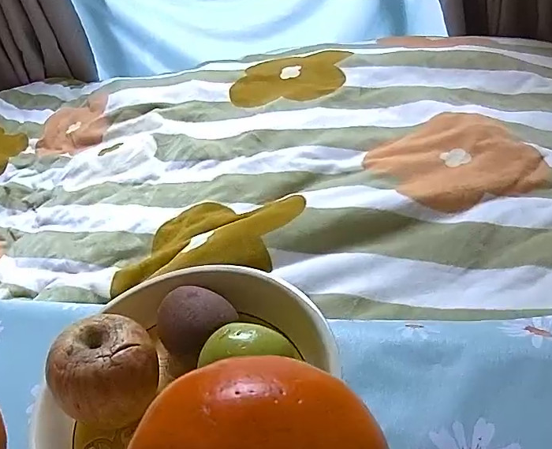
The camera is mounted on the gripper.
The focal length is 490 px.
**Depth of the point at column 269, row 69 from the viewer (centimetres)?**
109.3

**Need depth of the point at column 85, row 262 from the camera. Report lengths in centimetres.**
76.9

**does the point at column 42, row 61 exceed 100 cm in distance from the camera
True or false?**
True.

